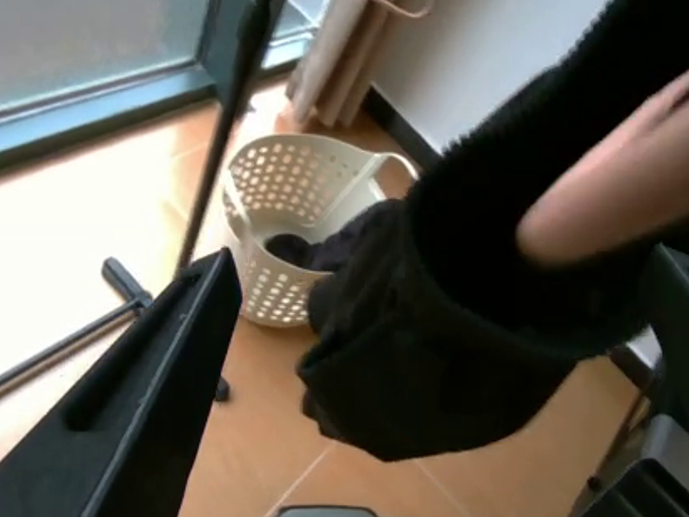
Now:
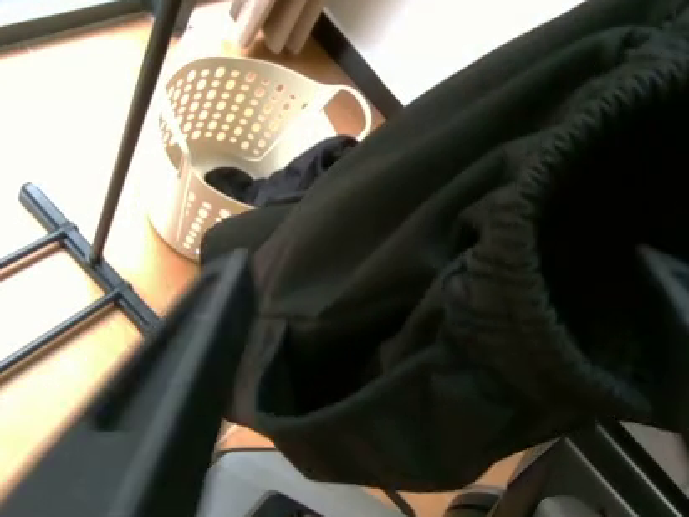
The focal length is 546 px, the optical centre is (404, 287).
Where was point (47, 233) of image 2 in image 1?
[125, 302]
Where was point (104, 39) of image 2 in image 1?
[176, 126]
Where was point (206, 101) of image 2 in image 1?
[265, 175]
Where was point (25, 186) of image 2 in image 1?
[107, 260]
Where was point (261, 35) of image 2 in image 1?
[315, 112]
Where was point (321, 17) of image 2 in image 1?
[370, 91]
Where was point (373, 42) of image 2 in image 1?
[421, 108]
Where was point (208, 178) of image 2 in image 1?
[267, 245]
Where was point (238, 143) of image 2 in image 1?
[295, 211]
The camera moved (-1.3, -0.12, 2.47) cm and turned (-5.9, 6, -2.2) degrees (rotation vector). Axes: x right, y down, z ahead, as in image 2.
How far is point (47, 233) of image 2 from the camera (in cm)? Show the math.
In image 1: (125, 302)
Lens distortion: small
Without the rotation = (125, 302) rotated by (5.9, -6, 2.2) degrees = (48, 232)
Parallax in x = 48 - 47 = 1 px, too small to triangulate
Depth ≈ 103.0 cm
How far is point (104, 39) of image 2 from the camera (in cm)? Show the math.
In image 1: (176, 126)
Lens distortion: small
Without the rotation = (176, 126) rotated by (5.9, -6, 2.2) degrees = (103, 42)
Parallax in y = 42 - 39 = 3 px, too small to triangulate
Depth ≈ 129.8 cm
